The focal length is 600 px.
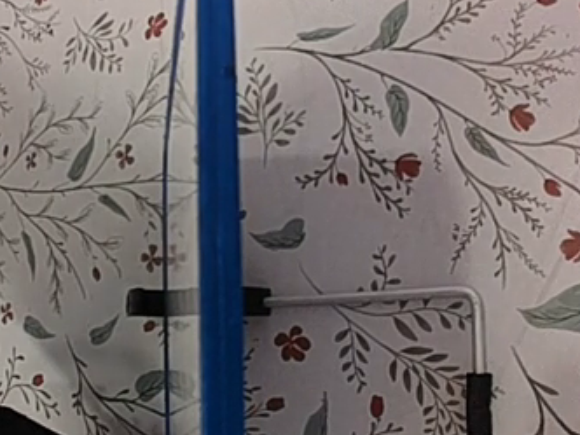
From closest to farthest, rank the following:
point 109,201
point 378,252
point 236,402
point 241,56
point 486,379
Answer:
1. point 236,402
2. point 486,379
3. point 378,252
4. point 241,56
5. point 109,201

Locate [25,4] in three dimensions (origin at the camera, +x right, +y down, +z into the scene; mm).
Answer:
(-193, -165, 399)

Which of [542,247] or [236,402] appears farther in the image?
[542,247]

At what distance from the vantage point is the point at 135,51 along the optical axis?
0.336 metres

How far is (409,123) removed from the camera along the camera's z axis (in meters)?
0.255

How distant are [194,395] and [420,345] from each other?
0.114 m

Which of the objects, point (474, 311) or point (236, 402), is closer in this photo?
point (236, 402)

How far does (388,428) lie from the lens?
9.41 inches

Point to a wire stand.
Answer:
(476, 385)

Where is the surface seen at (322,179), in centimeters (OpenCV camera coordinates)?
(1.5, -1.7, 27.0)

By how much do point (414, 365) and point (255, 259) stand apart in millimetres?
90

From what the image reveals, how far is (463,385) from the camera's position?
0.748ft

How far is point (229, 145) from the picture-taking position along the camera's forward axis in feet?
0.264

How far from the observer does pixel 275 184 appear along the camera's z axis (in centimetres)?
28.1

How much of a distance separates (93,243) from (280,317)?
0.419 ft

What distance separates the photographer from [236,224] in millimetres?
79

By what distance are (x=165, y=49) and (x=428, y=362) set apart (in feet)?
0.715

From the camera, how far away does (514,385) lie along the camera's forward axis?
0.716ft
